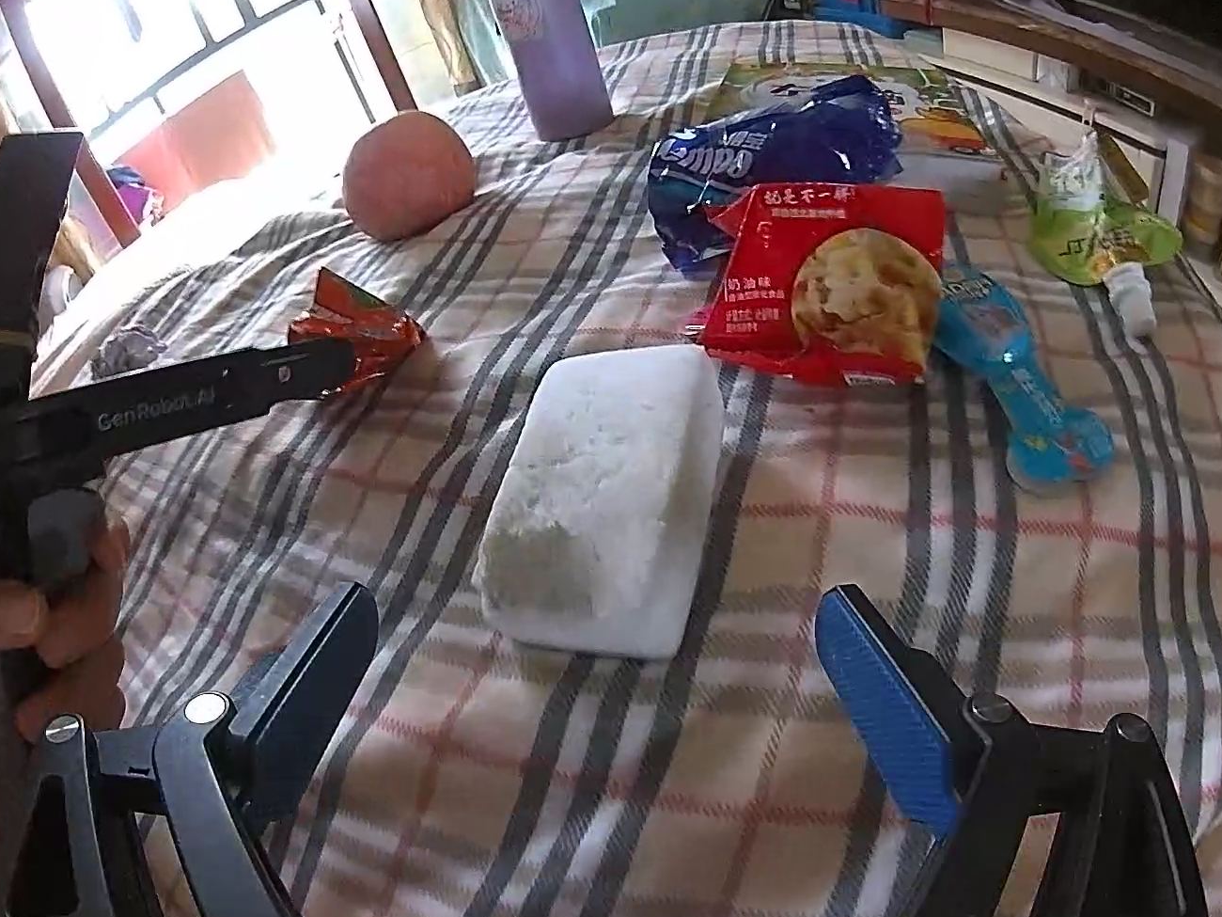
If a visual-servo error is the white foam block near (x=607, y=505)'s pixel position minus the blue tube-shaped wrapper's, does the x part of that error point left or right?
left
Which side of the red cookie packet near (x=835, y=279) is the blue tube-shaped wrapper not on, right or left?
left
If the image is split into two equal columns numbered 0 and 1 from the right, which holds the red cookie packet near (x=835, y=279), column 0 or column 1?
column 0
